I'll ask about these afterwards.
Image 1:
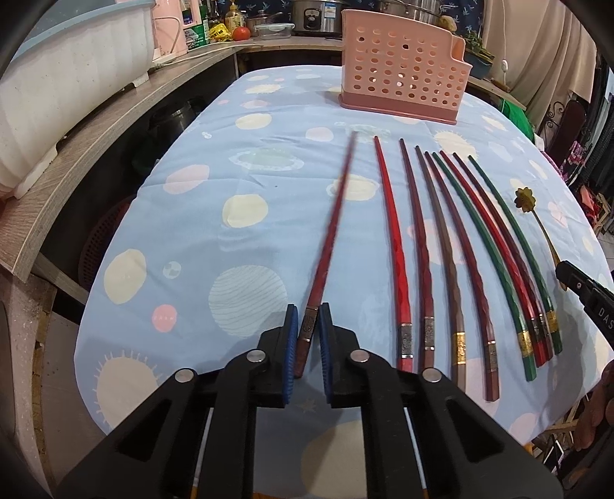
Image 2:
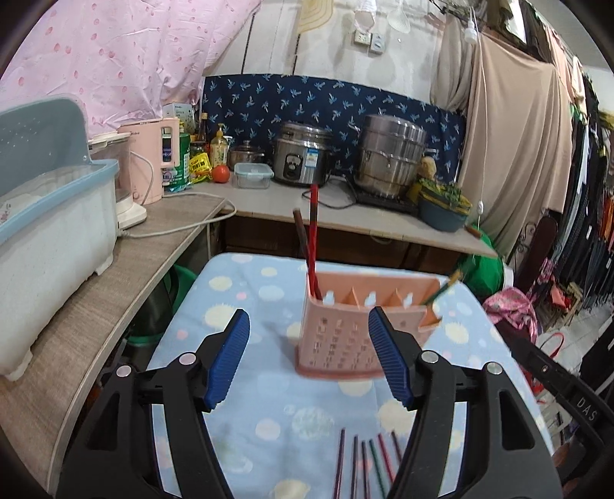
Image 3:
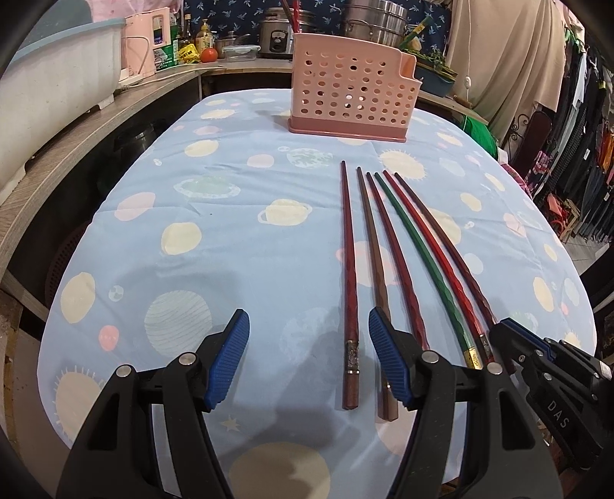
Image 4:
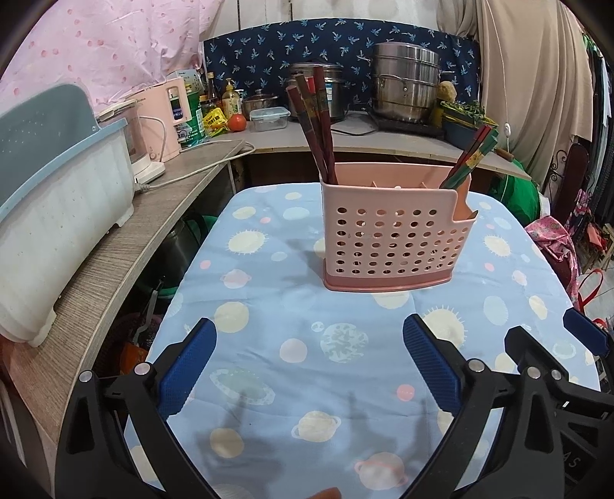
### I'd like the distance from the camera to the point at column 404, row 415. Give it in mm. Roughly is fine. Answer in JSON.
{"estimate_mm": 172}

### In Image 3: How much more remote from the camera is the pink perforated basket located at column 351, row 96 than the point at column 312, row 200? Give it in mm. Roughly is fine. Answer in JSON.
{"estimate_mm": 56}

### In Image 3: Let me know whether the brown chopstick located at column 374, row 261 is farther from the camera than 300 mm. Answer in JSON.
{"estimate": false}

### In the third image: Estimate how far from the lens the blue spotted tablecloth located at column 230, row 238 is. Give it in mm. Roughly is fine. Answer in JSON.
{"estimate_mm": 172}

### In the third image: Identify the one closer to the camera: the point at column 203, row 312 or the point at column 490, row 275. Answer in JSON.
{"estimate": "point at column 203, row 312"}

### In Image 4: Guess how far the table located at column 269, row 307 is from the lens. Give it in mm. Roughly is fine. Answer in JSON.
{"estimate_mm": 281}

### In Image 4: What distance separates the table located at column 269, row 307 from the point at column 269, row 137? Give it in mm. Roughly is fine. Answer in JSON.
{"estimate_mm": 637}

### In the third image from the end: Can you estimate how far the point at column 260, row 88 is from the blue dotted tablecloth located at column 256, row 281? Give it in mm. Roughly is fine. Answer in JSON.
{"estimate_mm": 1015}

